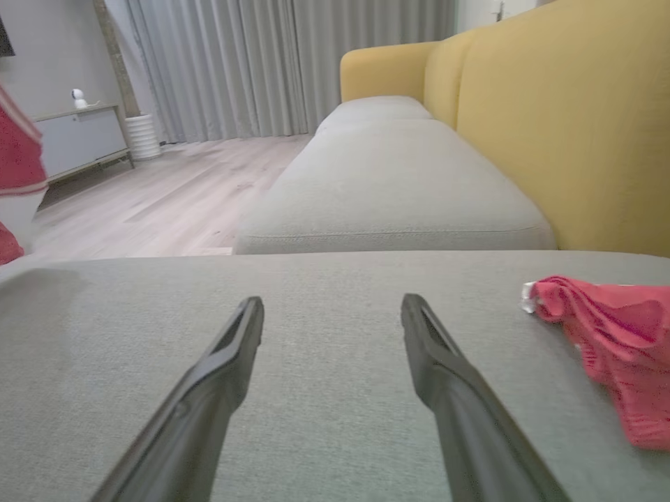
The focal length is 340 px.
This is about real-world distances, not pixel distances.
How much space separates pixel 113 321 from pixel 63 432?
12.1 centimetres

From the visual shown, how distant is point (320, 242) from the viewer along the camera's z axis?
0.572 m

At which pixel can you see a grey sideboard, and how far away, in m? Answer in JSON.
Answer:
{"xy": [79, 143], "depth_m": 2.342}

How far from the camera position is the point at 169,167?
2.802 m

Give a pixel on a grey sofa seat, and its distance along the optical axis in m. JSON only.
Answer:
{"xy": [368, 417], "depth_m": 0.202}

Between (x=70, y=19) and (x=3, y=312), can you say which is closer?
(x=3, y=312)

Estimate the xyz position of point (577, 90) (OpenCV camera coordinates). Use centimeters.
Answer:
(38.7, -25.7, 56.6)

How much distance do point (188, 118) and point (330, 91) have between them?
1.558 meters

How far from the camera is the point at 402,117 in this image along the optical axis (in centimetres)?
157.0

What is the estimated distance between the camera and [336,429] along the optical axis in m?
0.197

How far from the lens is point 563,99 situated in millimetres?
609

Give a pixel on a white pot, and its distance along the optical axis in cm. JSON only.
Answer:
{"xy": [142, 137], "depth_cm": 312.0}

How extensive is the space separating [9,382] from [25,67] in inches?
116.91

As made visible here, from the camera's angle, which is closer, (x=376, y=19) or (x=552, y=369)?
(x=552, y=369)

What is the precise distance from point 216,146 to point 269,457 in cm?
363.7

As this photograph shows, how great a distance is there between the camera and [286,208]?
2.090ft

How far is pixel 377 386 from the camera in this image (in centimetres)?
22.2

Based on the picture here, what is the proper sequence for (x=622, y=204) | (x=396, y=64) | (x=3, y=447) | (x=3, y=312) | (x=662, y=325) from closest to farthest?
1. (x=662, y=325)
2. (x=3, y=447)
3. (x=3, y=312)
4. (x=622, y=204)
5. (x=396, y=64)

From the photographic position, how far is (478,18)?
2.353 metres

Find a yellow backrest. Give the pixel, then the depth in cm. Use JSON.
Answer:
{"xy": [613, 125], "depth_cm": 48.0}

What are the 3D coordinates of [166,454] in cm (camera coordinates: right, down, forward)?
(-3.0, 3.6, 5.7)
